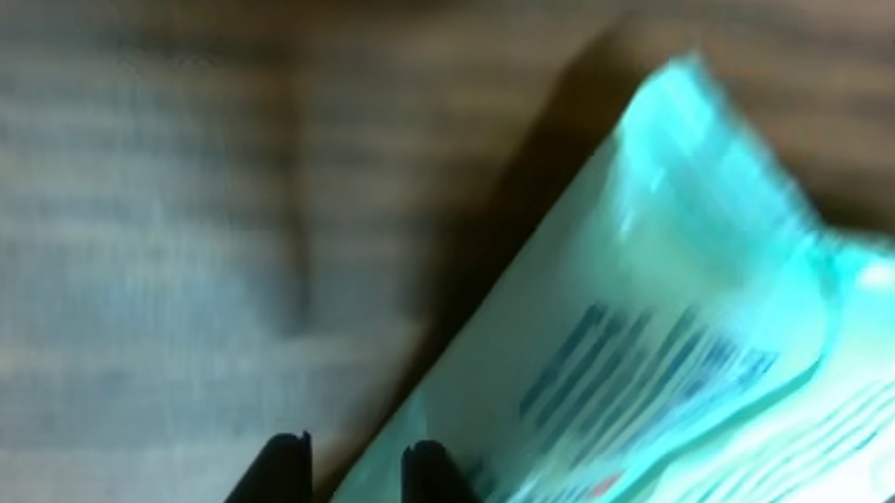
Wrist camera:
TCP to the pale green plastic wipes packet, side/vertical/depth components? No need to be exact. Answer: right by 5 centimetres / up by 1 centimetre / forward by 1 centimetre
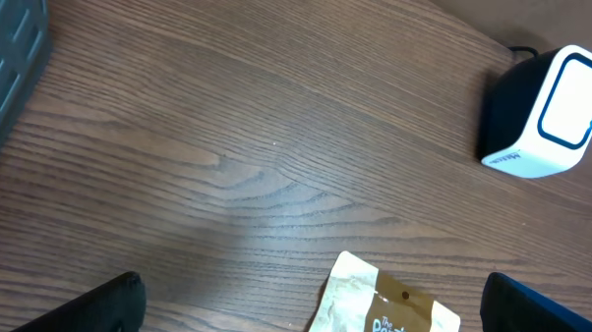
TCP to the cream snack pouch, side/vertical/depth components? No need to be exact. Answer: right by 6 centimetres / down by 17 centimetres / forward by 13 centimetres
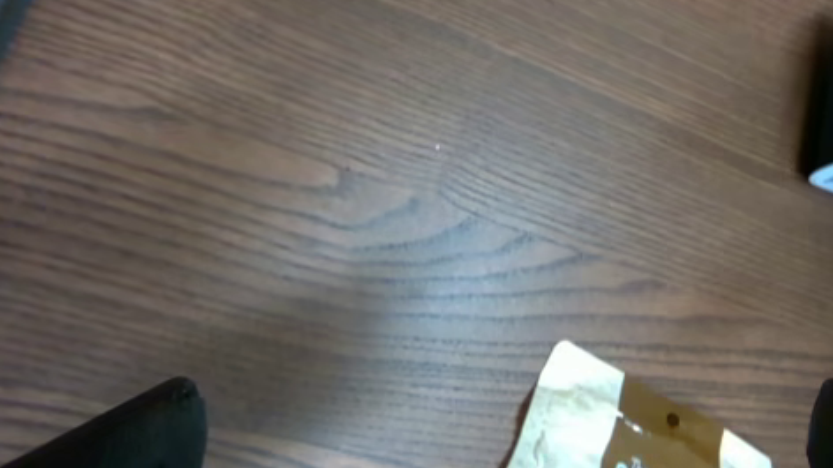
TCP to the cream snack pouch, side/vertical/depth components? No need to be exact. Answer: right by 6 centimetres / down by 17 centimetres / forward by 13 centimetres
